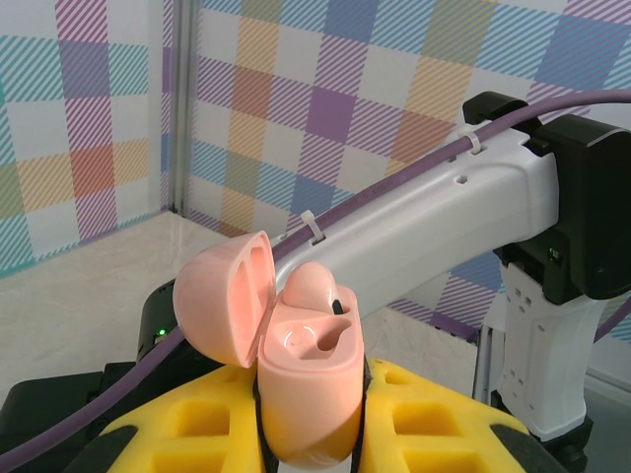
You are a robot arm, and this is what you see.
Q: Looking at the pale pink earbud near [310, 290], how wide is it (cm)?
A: 1.2 centimeters
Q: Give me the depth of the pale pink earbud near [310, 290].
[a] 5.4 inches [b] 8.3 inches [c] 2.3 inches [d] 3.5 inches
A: d
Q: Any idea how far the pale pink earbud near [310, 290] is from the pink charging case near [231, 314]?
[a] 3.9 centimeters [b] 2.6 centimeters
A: b
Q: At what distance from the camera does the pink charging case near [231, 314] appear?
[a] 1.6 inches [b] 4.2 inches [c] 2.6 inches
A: c
